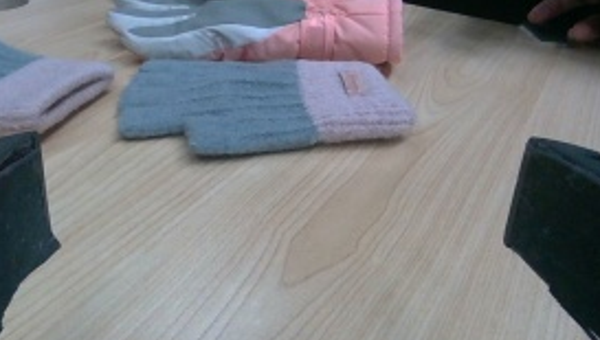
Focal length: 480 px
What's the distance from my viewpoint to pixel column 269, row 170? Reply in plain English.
22.9 cm from the camera.
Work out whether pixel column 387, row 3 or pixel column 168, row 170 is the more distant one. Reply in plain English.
Pixel column 387, row 3, it's more distant.
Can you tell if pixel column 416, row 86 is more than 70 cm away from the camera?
No.
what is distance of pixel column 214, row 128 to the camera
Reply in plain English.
It's about 23.7 cm away.
